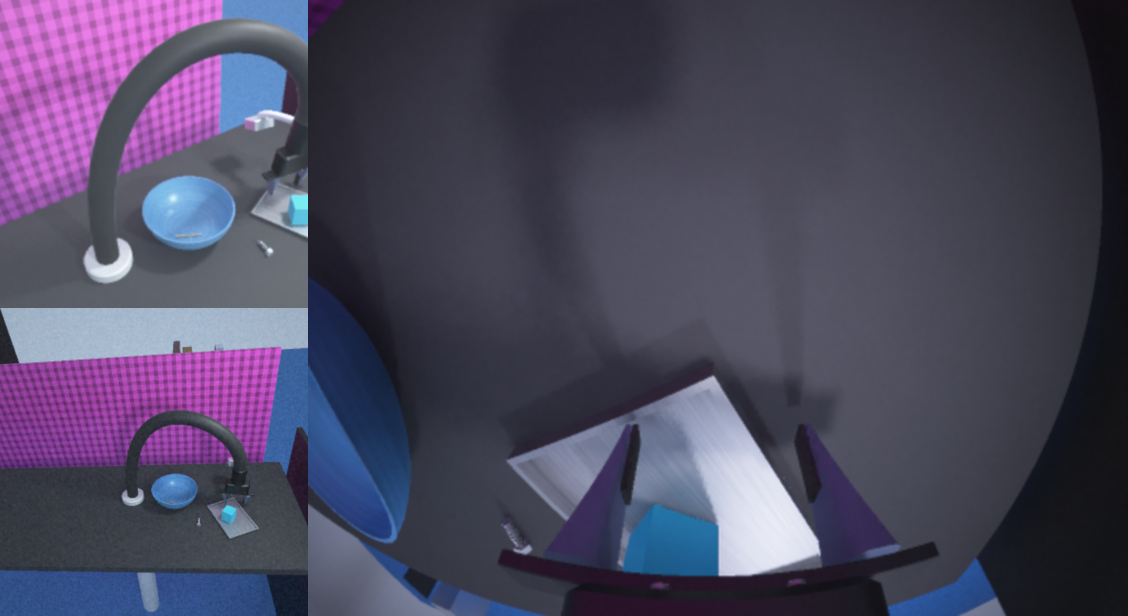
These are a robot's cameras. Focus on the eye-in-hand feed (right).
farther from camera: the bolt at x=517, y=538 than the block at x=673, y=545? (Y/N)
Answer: Y
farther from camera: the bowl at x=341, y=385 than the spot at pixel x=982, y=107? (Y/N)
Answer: N
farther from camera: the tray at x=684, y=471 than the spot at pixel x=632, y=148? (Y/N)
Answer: Y
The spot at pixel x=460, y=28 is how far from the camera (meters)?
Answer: 0.082 m
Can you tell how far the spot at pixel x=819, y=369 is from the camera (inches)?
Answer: 5.3 in
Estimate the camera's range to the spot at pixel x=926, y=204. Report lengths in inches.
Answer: 4.5 in
